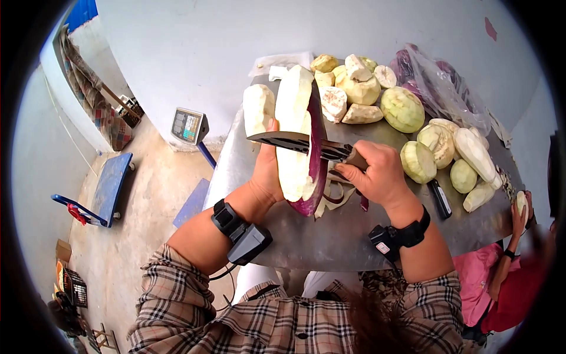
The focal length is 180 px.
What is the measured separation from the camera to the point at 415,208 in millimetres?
217

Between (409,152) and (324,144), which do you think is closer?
(324,144)

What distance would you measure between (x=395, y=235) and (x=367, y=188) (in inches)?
3.96

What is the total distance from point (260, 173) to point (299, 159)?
0.208ft

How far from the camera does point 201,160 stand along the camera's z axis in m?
1.347

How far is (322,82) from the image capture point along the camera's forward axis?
0.464 m

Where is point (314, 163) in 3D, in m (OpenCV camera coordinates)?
(0.034, -0.016, 0.220)

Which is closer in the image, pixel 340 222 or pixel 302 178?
pixel 302 178

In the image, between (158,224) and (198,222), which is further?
(158,224)

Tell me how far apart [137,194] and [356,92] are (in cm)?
182.1

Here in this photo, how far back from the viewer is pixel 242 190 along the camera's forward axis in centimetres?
26.1

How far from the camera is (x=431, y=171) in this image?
303mm

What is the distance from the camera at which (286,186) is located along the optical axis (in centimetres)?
24.6

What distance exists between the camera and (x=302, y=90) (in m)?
0.227

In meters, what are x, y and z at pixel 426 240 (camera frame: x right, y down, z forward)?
(0.215, 0.098, 0.204)

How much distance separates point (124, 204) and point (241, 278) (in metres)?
1.582

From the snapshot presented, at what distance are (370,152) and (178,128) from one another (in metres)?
0.845

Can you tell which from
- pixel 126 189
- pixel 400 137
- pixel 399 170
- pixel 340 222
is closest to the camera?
pixel 399 170

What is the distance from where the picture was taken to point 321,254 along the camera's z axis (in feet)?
0.940

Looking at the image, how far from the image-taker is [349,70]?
0.395 m

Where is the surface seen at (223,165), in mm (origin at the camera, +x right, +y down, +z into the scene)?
(-142, -24, 387)

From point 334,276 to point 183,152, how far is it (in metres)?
1.540

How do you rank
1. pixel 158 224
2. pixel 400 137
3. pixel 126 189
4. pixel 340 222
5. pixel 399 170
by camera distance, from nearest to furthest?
1. pixel 399 170
2. pixel 340 222
3. pixel 400 137
4. pixel 158 224
5. pixel 126 189
